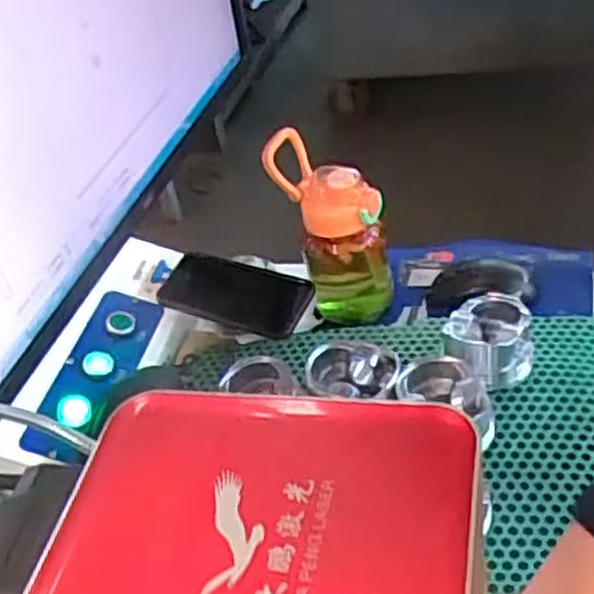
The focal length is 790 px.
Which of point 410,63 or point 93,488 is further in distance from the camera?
point 410,63

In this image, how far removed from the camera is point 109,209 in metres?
0.611

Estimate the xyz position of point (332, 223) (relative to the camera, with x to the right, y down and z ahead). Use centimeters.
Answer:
(3.5, -7.2, 77.7)

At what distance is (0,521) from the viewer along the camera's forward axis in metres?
0.247

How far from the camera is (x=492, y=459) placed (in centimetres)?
66.3

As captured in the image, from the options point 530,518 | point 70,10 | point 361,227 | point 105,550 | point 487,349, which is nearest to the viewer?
point 105,550

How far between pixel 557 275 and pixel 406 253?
0.180m

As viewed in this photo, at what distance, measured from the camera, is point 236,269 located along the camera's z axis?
89.5 centimetres

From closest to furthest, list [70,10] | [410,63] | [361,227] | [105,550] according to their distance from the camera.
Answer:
[105,550] < [70,10] < [361,227] < [410,63]

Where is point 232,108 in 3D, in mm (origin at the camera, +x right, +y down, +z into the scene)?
(-211, -624, 2651)

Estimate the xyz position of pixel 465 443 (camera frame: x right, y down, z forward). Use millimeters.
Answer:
(50, 44, 232)

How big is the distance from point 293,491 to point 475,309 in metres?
0.553

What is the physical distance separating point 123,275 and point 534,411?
1.591ft

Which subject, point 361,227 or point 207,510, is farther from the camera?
point 361,227

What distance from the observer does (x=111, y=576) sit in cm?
21.7

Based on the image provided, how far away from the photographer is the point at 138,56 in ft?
2.077

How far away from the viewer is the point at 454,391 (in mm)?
681

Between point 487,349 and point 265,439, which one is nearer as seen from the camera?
point 265,439

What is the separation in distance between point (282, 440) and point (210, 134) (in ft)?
8.121

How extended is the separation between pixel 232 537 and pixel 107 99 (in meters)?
0.449

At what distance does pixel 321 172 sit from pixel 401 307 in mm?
185

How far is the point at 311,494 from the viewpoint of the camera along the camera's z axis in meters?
0.226

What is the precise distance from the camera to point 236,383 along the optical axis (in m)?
0.722
